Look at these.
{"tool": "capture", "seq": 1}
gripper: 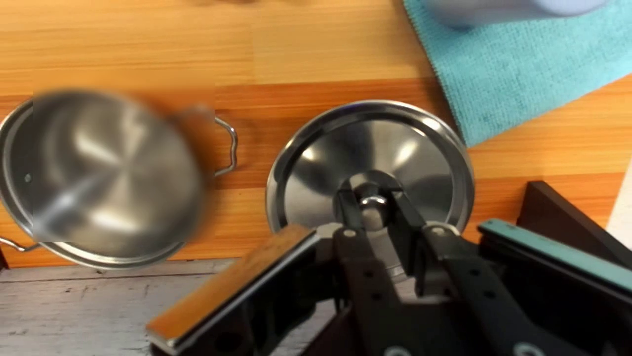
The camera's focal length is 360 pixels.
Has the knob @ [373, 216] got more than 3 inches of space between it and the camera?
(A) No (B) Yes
B
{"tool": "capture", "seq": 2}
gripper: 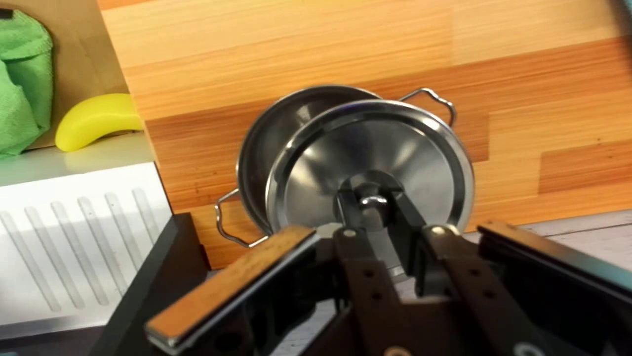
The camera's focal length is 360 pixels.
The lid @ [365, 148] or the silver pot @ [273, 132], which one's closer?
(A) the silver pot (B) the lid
B
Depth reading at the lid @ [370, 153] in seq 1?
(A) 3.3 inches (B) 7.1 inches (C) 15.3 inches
B
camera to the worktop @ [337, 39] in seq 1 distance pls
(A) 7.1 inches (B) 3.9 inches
A
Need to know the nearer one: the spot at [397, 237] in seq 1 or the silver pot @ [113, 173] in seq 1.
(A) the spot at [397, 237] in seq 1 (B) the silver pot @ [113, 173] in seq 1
A
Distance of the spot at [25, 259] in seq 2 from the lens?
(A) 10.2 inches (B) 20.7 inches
A
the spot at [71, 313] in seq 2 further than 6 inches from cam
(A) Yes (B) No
A
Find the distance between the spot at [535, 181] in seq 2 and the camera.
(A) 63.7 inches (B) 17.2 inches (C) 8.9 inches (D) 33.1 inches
C
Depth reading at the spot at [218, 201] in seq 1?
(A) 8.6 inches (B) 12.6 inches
A
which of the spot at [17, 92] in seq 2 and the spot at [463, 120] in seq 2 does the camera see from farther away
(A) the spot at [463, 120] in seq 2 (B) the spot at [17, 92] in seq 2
B
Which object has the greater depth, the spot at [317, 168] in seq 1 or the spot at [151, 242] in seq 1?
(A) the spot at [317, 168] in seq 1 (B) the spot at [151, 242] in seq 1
B
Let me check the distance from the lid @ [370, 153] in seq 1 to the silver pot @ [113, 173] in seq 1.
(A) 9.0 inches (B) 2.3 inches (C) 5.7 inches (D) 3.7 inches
C
